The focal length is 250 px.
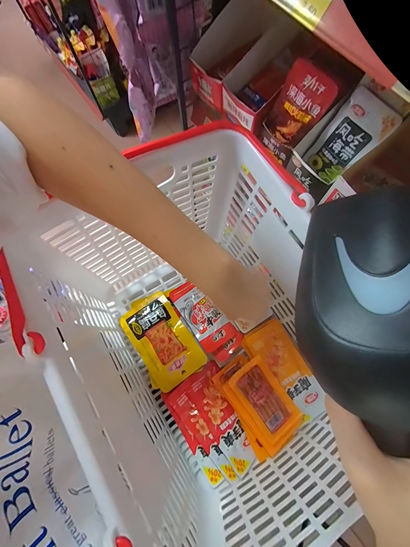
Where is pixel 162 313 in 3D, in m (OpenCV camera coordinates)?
(-0.074, 0.069, 0.433)

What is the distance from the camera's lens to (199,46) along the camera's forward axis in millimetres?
407

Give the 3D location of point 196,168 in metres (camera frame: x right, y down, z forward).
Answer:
(-0.012, -0.139, 0.332)

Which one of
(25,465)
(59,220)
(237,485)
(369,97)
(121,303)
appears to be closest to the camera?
(25,465)

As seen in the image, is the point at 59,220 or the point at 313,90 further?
the point at 313,90

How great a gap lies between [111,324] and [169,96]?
1.550 ft

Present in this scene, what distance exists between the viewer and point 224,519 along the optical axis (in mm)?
307

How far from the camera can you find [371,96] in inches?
12.02

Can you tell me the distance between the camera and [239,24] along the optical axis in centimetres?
42.3

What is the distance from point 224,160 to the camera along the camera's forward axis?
0.338 metres

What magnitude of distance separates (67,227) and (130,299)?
0.622ft

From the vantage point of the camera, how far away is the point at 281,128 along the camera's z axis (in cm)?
37.3

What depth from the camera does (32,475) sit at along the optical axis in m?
0.225

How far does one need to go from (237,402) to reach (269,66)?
545mm

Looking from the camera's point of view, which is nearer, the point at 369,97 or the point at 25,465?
the point at 25,465

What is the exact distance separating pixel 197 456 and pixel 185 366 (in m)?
0.133

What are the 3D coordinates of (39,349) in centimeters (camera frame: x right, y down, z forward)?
(-14.0, 6.4, 21.0)

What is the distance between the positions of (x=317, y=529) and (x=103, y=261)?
0.403 metres

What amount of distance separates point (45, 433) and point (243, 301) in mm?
227

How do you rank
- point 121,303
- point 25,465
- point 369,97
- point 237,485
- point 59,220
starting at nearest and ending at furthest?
point 25,465, point 59,220, point 369,97, point 237,485, point 121,303

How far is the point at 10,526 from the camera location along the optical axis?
195 mm

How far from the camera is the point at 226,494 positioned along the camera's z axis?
343 millimetres

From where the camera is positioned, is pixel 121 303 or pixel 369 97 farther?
pixel 121 303
